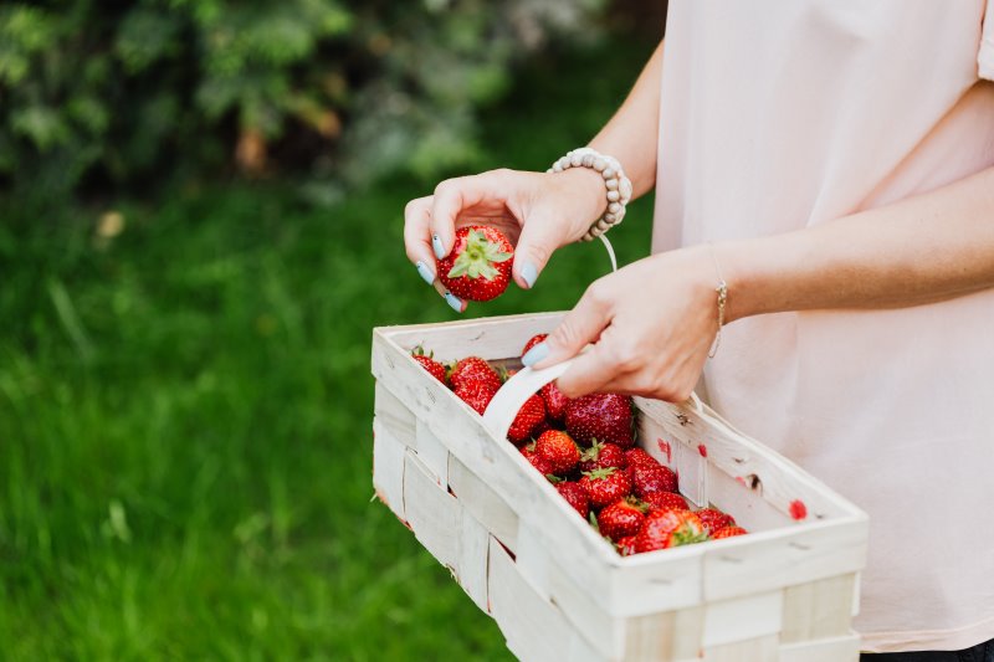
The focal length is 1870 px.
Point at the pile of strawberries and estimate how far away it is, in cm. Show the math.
Pixel: (592, 458)
Endpoints: (415, 349), (718, 538)
Apparent span = √((718 − 415)² + (538 − 349)²) = 357 px
Actual span ≈ 23.3 cm
Distance = focal length × actual span / apparent span = 1870 × 23.3 / 357 = 122.0 cm
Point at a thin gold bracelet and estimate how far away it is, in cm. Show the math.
Pixel: (721, 302)
Endpoints: (712, 358), (713, 245)
Apparent span = √((713 − 712)² + (358 − 245)²) = 113 px
Actual span ≈ 6.6 cm
Distance = focal length × actual span / apparent span = 1870 × 6.6 / 113 = 109.2 cm
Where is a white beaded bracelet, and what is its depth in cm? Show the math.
Pixel: (610, 183)
Endpoints: (582, 147), (619, 222)
Apparent span = √((619 − 582)² + (222 − 147)²) = 84 px
Actual span ≈ 5.7 cm
Distance = focal length × actual span / apparent span = 1870 × 5.7 / 84 = 126.9 cm
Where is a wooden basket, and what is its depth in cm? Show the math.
Pixel: (578, 563)
Endpoints: (373, 425), (850, 619)
Apparent span = √((850 − 373)² + (619 − 425)²) = 515 px
Actual span ≈ 29.0 cm
Distance = focal length × actual span / apparent span = 1870 × 29.0 / 515 = 105.3 cm
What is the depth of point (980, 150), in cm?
111.9
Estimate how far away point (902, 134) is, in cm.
111.3
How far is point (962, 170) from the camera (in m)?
1.121
